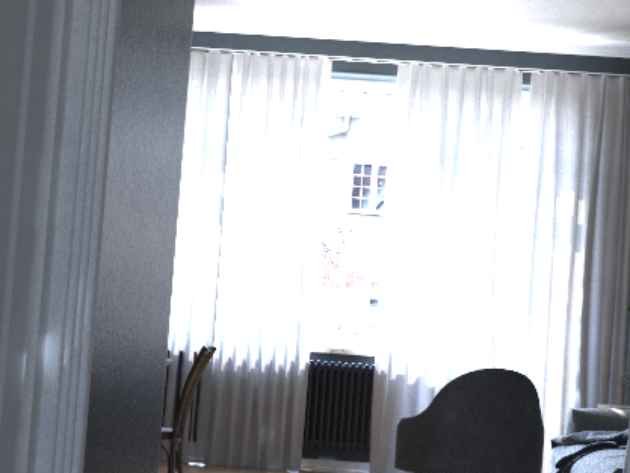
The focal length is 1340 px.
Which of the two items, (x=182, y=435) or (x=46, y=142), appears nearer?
(x=46, y=142)

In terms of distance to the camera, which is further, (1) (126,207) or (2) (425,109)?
(2) (425,109)

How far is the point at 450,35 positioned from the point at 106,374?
21.7 ft

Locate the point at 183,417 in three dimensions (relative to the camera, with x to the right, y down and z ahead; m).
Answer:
(-0.62, 0.86, 6.33)

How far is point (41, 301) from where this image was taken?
2321 mm

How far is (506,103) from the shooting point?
29.2ft

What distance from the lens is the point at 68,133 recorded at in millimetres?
2393

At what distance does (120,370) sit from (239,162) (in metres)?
6.08

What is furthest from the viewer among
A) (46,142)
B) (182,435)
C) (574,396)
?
(574,396)

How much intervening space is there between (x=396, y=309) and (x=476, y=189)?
954 mm

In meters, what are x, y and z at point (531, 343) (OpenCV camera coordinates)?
(1.43, 0.71, 8.77)

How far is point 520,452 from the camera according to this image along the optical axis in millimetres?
5442

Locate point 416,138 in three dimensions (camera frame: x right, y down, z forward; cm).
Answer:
(68, -66, 899)

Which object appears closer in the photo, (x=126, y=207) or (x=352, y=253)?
(x=126, y=207)

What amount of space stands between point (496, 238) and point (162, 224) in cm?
569

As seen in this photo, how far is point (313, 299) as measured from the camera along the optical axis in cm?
896

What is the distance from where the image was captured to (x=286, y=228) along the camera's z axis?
29.3 ft

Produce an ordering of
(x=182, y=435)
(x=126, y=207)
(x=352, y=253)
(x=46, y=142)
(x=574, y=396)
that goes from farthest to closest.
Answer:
(x=352, y=253) > (x=574, y=396) > (x=182, y=435) > (x=126, y=207) > (x=46, y=142)

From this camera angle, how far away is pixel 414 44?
363 inches

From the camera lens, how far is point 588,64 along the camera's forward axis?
9120 millimetres

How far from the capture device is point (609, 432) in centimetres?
719

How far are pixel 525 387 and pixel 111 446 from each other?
281 cm

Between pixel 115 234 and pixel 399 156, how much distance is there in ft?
20.4
